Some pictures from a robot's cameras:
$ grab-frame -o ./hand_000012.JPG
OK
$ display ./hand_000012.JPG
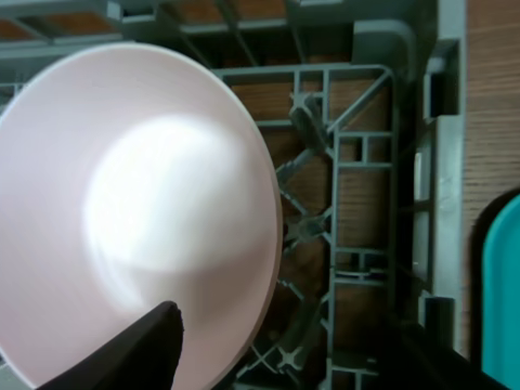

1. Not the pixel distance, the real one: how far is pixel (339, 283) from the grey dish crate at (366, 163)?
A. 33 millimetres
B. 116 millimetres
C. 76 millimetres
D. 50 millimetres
C
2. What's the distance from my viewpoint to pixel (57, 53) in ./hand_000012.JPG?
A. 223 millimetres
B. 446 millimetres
A
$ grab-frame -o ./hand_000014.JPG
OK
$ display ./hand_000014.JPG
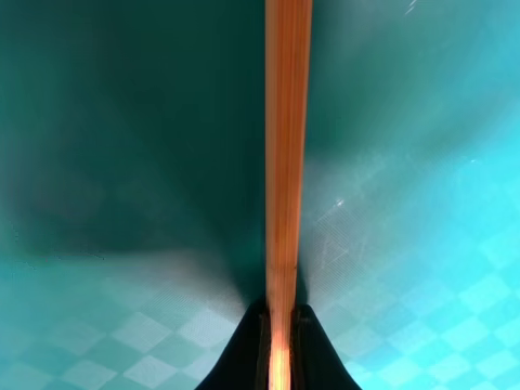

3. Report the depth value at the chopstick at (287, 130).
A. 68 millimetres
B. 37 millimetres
A
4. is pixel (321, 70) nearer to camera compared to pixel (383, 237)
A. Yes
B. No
A
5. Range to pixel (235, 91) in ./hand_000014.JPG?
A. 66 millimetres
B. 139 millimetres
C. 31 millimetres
A
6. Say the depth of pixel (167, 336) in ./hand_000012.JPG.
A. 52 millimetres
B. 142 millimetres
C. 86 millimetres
C
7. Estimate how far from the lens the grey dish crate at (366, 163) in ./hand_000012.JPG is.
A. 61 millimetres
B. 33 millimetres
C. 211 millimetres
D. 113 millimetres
C
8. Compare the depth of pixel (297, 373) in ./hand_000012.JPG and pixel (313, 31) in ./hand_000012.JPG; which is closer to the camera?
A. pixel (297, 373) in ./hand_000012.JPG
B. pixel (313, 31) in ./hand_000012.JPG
B
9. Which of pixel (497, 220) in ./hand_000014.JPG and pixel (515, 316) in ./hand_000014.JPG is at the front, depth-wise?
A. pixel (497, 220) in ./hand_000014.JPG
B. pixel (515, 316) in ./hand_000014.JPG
A
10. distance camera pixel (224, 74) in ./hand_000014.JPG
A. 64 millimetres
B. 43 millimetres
A
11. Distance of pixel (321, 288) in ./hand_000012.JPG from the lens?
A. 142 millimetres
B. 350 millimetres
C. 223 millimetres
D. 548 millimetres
C
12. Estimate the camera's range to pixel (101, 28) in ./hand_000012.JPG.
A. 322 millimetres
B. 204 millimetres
B
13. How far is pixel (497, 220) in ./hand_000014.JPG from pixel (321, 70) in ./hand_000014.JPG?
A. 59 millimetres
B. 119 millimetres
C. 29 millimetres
A
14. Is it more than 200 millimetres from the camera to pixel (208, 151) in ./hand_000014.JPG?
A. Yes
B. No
B
